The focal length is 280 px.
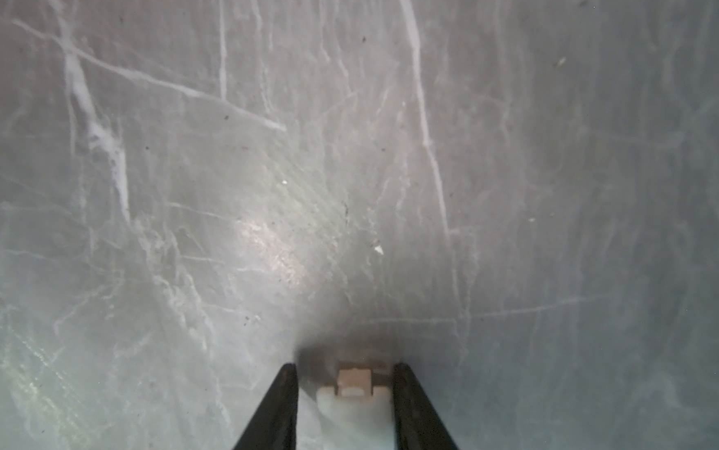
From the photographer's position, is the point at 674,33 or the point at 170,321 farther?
the point at 170,321

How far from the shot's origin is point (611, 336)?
91mm

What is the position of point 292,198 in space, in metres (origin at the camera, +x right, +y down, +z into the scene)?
(-0.022, -0.008, 0.088)

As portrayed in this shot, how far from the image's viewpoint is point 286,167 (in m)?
0.086

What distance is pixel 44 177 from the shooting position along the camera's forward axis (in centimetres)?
9.1

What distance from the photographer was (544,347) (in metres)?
0.093

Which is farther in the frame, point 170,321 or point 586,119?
point 170,321

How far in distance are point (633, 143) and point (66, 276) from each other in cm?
19.0

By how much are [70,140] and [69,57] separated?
0.024 metres

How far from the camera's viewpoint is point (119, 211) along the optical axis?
92 millimetres

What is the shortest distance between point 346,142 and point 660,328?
11.2cm

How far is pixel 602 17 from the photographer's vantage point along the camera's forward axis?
7.3 centimetres

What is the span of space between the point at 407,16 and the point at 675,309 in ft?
0.377

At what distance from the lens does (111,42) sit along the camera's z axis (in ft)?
0.264

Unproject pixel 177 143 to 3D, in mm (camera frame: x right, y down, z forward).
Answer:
(-58, -24, 86)

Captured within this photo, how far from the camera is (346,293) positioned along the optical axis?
0.306ft

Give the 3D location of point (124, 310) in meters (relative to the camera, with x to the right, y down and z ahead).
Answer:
(-0.087, 0.030, 0.100)

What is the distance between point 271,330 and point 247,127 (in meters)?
0.065

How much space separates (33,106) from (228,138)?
6.7 cm

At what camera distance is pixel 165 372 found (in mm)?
104
